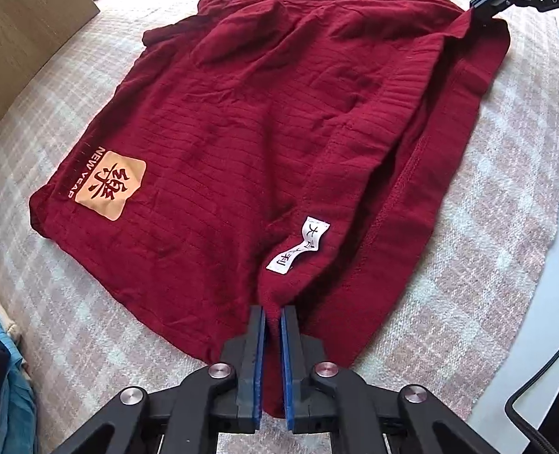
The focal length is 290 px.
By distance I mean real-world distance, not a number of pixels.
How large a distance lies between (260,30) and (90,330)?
0.824 ft

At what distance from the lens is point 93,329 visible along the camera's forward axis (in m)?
0.16

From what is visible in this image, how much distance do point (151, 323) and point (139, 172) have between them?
0.09 metres

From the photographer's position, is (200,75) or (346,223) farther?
(200,75)

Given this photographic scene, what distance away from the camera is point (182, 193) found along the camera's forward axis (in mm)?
155

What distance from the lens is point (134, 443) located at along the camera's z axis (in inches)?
1.84

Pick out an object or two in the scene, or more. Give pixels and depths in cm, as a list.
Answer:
- dark red ribbed garment [279,109]: 16.8 cm
- white label [300,251]: 13.3 cm

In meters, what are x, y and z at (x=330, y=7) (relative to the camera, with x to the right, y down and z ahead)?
(0.044, -0.186, 0.187)

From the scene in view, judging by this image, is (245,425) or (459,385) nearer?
(245,425)

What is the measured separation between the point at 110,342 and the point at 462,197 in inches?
9.35

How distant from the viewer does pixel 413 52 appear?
6.72 inches

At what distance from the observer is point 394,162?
0.495ft

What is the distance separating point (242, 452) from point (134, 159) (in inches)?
7.61

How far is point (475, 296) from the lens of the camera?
0.426 ft

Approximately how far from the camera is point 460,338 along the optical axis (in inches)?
4.92

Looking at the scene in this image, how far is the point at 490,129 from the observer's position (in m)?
0.15

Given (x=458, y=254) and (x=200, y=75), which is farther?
(x=200, y=75)

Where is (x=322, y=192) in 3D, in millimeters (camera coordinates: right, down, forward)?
(22, -17, 143)
